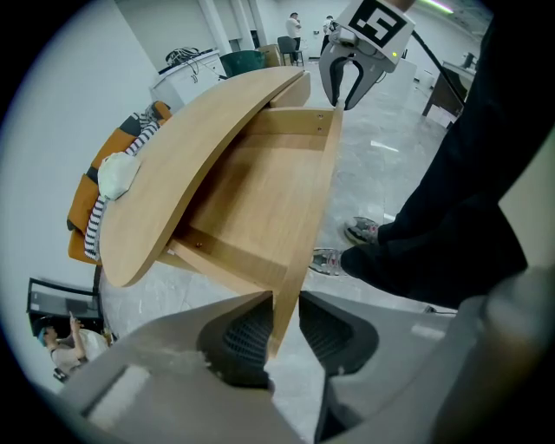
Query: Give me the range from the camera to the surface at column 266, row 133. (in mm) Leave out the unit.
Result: 244
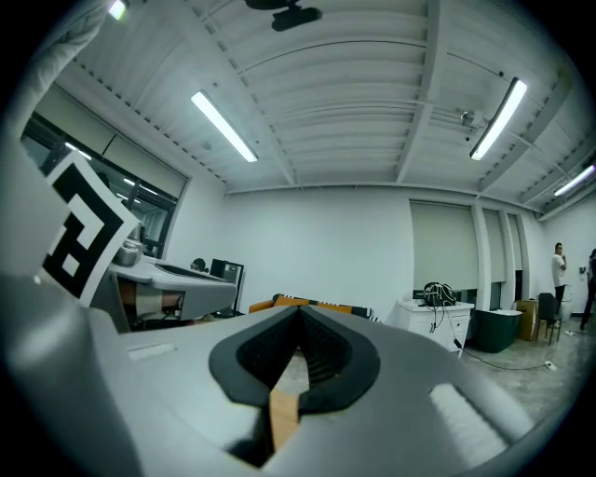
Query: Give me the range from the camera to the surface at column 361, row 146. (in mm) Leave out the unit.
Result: 1670
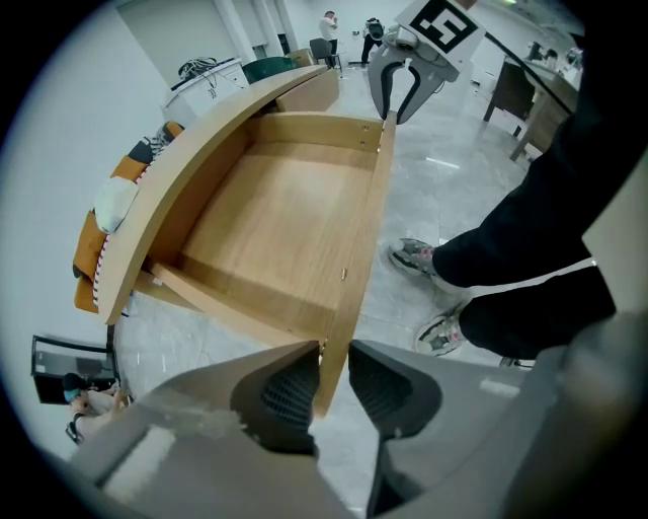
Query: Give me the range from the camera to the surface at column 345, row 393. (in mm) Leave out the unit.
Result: 374
